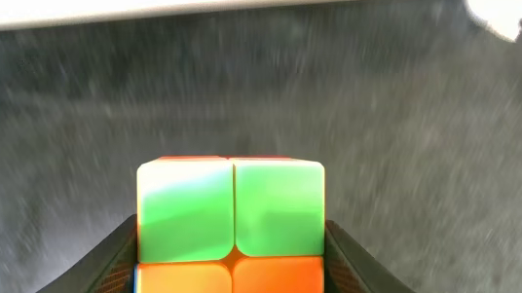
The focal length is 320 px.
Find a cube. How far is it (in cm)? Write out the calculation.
Location: (186, 196)
Edge pixels: (137, 209), (233, 209)
Size in pixels = 233 - 137 = 96 px
Real size ≈ 2.5 cm
Depth = focal length · real size / size in pixels = 320 · 2.5 / 96 = 8.3 cm
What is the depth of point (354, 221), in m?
0.219
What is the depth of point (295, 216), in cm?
8.6
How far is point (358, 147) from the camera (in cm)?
23.3
